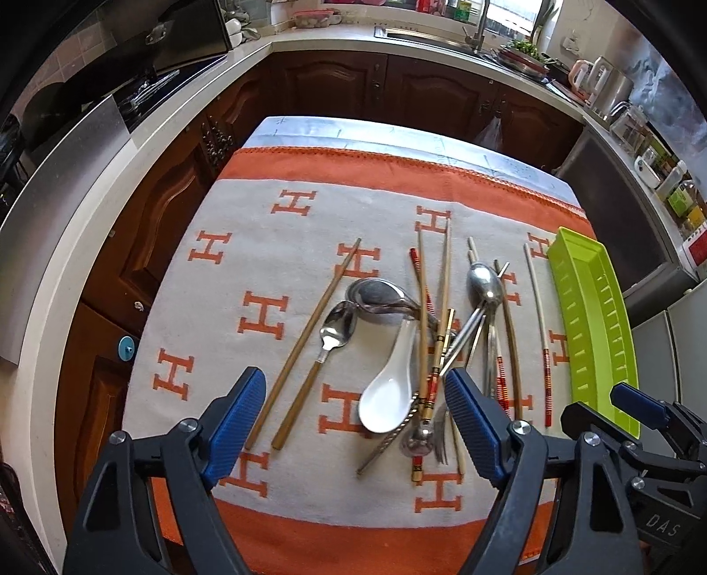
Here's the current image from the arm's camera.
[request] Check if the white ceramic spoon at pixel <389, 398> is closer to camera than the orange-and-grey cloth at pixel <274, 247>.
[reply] yes
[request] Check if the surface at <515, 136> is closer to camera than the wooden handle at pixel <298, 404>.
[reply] no
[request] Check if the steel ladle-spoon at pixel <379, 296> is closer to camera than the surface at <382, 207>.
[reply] yes
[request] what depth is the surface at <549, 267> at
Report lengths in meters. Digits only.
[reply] 0.305
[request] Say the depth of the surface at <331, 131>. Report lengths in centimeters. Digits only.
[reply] 40.2
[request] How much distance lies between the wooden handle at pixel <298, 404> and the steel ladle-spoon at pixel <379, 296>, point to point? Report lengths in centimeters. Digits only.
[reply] 12.0
